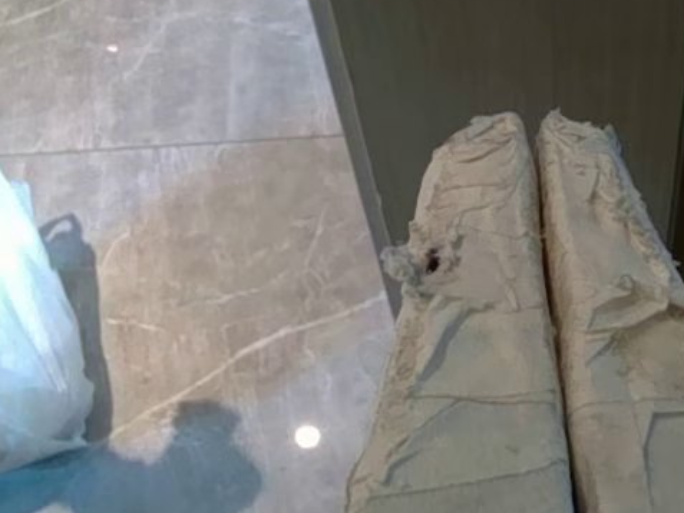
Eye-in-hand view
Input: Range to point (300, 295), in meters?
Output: 1.013
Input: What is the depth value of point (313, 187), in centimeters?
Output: 110.6
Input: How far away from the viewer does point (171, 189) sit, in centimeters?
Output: 114.8
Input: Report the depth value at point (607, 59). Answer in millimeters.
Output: 465
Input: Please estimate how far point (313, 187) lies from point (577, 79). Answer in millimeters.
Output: 649
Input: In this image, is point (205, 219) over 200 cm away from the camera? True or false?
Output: false
